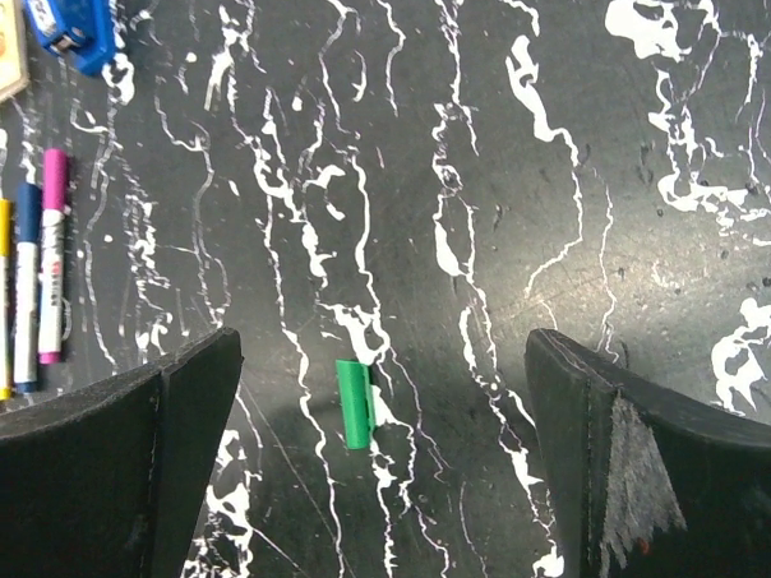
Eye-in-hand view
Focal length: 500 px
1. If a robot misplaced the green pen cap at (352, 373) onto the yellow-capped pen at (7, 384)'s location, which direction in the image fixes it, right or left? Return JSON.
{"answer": "right"}
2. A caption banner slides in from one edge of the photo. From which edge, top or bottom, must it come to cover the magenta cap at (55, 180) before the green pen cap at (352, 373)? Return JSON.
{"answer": "top"}
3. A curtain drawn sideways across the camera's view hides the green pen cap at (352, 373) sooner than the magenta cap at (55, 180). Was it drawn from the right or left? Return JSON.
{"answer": "right"}
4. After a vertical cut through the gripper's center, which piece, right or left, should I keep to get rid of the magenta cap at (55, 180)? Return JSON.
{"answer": "right"}
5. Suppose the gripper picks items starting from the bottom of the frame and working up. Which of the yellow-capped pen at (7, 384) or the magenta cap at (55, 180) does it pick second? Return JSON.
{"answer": "the magenta cap"}
